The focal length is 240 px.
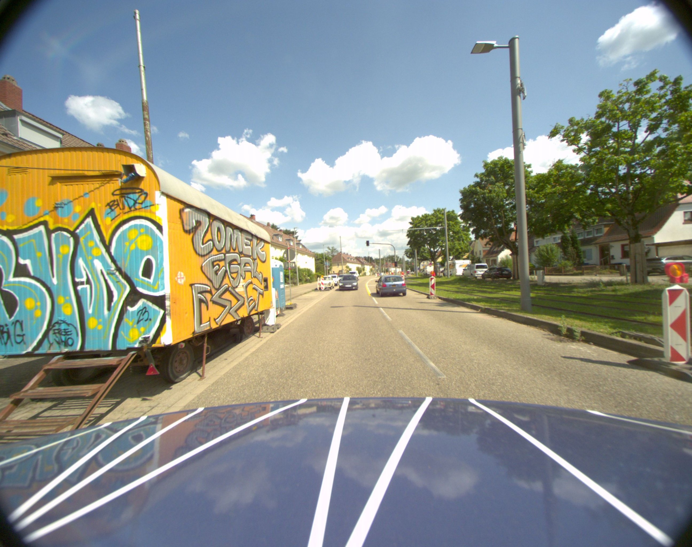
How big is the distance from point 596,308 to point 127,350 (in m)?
13.1

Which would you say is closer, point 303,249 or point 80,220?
point 80,220

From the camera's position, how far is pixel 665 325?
131 inches

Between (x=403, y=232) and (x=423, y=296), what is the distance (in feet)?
66.9

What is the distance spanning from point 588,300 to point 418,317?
333 inches

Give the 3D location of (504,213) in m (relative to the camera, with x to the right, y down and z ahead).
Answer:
(17.35, -6.96, 26.88)

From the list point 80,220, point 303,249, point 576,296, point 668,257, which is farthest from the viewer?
point 303,249

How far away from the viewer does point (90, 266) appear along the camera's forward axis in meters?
2.78

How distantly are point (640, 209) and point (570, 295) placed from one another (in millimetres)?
7570

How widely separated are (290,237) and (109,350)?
49.6 metres

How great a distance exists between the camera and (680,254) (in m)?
22.9

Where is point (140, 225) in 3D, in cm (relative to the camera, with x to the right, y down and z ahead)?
(-237, -58, 279)

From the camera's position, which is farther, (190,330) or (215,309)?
(215,309)

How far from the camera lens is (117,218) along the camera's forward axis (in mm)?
2763

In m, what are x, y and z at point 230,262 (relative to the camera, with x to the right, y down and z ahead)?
(-2.22, -0.25, 4.60)

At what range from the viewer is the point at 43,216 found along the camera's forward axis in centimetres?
277

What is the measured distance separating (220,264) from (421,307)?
377 inches

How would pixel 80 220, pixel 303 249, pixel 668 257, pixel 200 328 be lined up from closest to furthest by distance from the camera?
1. pixel 80 220
2. pixel 200 328
3. pixel 668 257
4. pixel 303 249

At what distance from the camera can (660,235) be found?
23022 millimetres

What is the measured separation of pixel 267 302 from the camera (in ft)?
21.4

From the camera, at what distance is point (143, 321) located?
2762 mm

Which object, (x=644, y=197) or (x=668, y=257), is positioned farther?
(x=668, y=257)

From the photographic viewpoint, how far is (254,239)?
5.83 m
